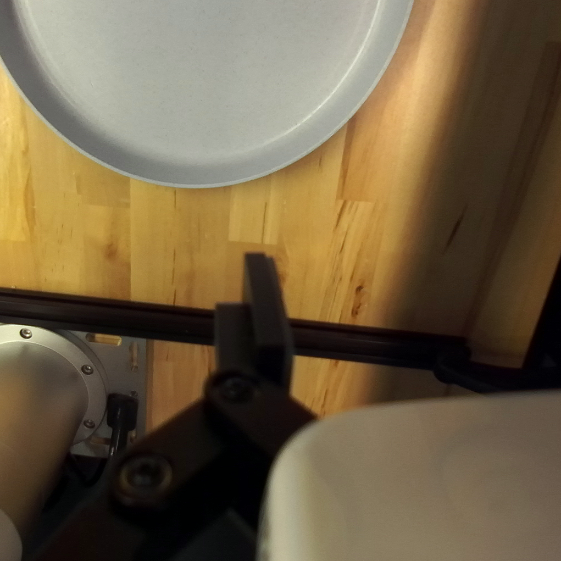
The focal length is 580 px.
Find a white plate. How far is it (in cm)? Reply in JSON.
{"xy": [196, 84], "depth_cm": 36.6}
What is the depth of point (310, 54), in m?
0.351
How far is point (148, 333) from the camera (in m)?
0.437
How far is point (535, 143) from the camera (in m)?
0.363
